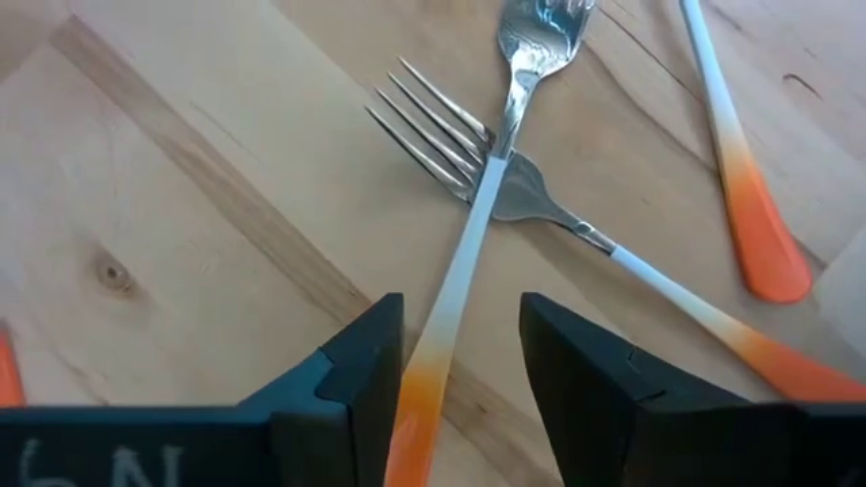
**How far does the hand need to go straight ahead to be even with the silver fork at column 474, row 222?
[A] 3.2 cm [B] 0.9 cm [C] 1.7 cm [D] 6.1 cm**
A

